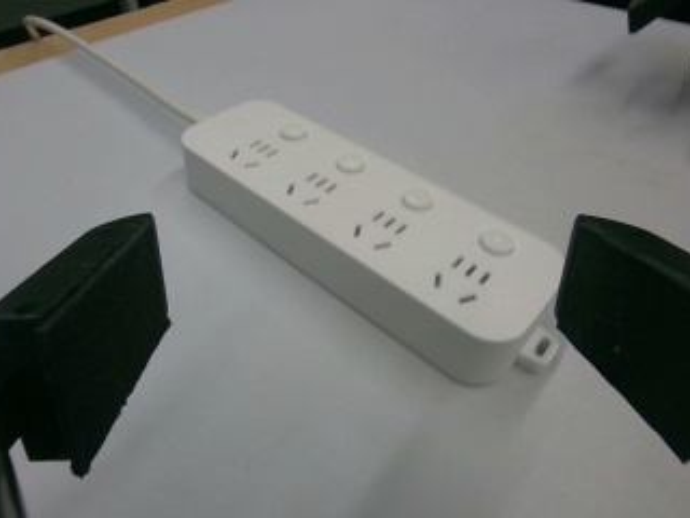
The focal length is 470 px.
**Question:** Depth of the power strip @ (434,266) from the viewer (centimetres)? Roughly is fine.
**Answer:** It's roughly 20 cm from the lens.

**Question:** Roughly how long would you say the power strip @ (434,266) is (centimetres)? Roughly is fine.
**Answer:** 21 cm, roughly.

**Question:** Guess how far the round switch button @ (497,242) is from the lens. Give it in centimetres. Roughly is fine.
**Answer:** It's about 20 cm away.

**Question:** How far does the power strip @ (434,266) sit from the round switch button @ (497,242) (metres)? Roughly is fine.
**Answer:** My estimate is 0.03 m.

